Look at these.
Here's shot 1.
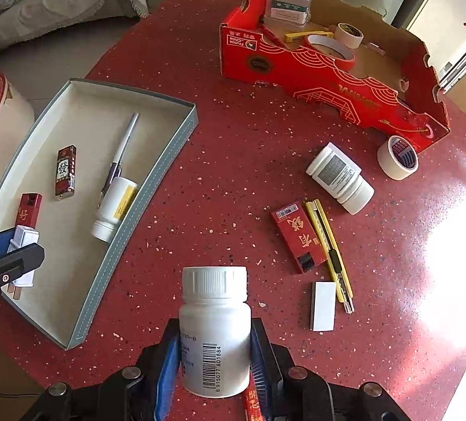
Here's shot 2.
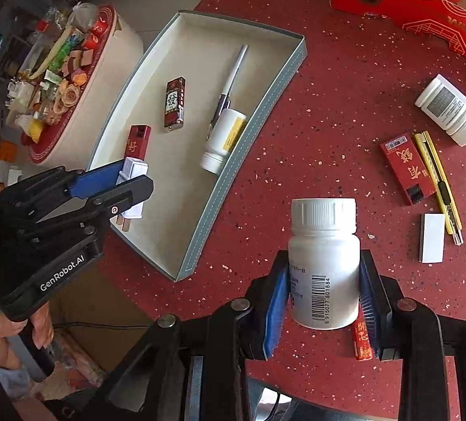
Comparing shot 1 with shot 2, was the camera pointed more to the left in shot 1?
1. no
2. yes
1.

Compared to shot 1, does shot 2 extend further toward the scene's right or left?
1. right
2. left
2.

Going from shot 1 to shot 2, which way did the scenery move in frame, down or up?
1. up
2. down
1.

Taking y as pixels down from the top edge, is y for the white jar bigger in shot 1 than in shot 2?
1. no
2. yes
2.

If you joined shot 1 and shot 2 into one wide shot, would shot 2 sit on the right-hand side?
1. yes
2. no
2.

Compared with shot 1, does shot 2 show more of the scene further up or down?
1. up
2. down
2.

